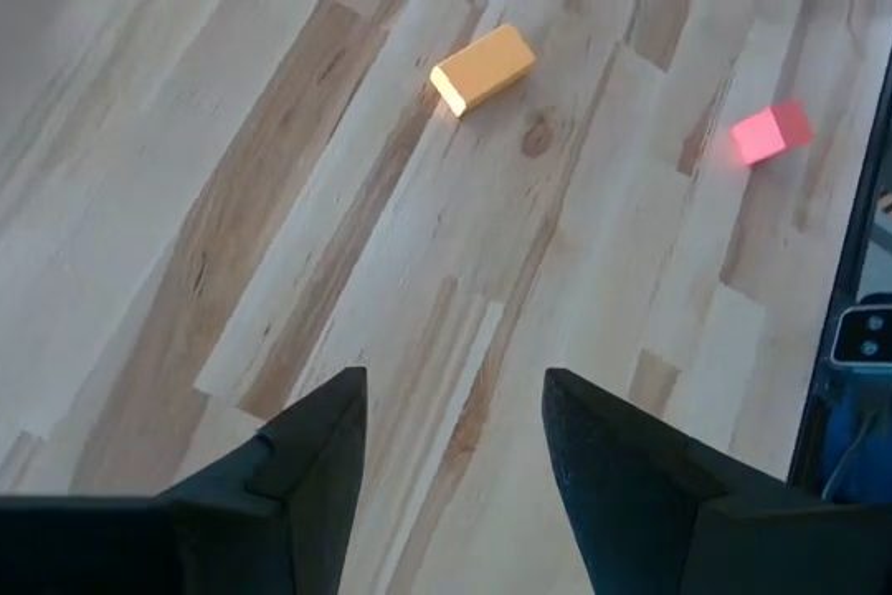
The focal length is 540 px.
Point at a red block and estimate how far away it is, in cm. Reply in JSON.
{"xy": [768, 133], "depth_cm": 35.4}
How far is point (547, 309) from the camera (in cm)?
31.5
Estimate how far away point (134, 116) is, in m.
0.27
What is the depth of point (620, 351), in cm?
32.5
